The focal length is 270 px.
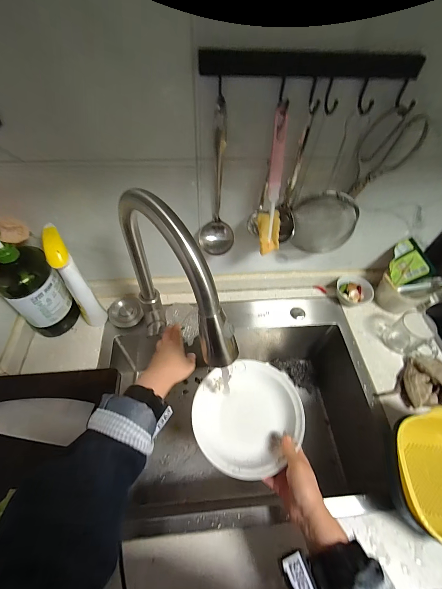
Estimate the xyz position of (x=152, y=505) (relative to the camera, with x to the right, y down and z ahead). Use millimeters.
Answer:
(-151, 465, 605)

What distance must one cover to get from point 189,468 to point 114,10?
3.207 ft

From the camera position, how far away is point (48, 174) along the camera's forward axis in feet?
1.595

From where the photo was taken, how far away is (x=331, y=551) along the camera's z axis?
328mm

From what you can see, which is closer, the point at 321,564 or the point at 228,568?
the point at 321,564

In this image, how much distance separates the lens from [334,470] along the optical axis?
66.3cm

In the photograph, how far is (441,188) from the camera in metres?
0.539

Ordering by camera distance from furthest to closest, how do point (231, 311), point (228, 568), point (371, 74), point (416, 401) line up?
point (231, 311) → point (416, 401) → point (228, 568) → point (371, 74)

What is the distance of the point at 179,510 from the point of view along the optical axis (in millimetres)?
611

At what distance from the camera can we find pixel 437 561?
425 millimetres

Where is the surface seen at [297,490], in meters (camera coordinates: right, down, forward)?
(0.106, 0.274, 0.383)

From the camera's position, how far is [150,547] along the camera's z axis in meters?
0.417

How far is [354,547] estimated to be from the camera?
0.330 m

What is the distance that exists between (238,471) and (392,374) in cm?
40.1

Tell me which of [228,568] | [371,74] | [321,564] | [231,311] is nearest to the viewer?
[321,564]

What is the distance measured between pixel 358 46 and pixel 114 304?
0.631m

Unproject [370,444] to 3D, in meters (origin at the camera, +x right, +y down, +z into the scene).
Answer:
(0.308, 0.308, 0.565)

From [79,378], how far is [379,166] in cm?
66.5

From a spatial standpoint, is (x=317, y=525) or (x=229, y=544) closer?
(x=317, y=525)

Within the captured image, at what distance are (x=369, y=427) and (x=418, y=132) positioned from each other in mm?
541

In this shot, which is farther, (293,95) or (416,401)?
(416,401)

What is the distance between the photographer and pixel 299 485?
38.4 cm

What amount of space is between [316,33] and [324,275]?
476 millimetres
